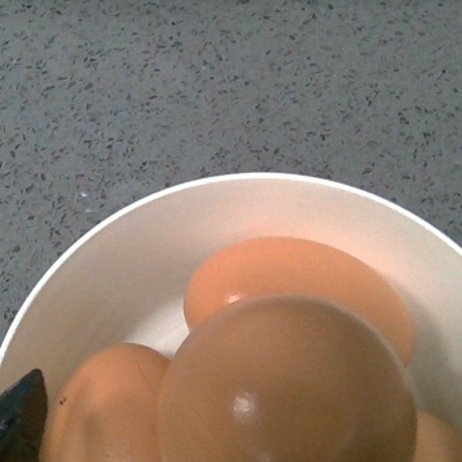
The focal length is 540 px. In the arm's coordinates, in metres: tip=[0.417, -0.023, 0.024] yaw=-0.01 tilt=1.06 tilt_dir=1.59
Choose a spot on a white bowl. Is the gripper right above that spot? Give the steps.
White bowl: at (115, 288)
Where the gripper would land: (247, 385)
Offset right in the picture: about -0.031 m
Offset up in the picture: about 0.032 m
Picture right, in the arm's axes = (cos(yaw), sin(yaw)) = (cos(-0.01), sin(-0.01)) = (1.000, -0.010)
Picture up, in the arm's axes = (-sin(yaw), cos(yaw)) = (0.010, 1.000)
Move = offset right * picture right + offset up * picture up = -0.031 * (1.000, -0.010) + 0.032 * (0.010, 1.000) = (-0.031, 0.032) m
New position = tip + move = (0.417, -0.023) + (-0.031, 0.032) = (0.386, 0.009) m
Distance to move = sqrt((-0.031)^2 + 0.032^2) = 0.045 m
Lined up (within 0.02 m)? 0.045 >= 0.02, so no
